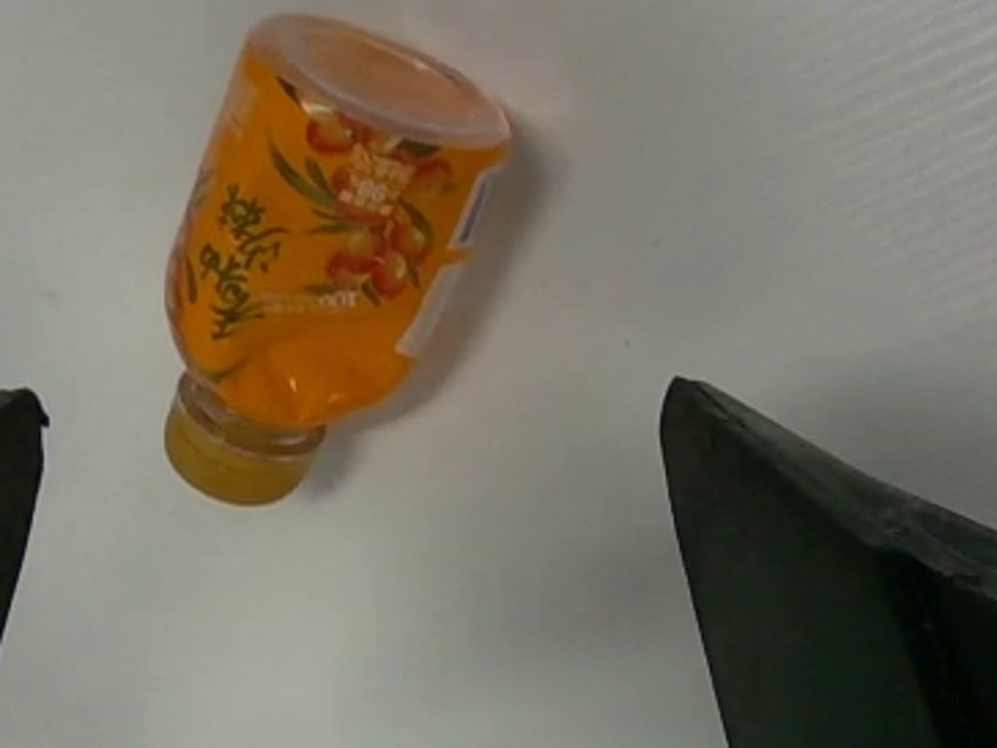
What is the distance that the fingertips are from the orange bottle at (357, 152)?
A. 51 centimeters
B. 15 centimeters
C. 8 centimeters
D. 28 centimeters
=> C
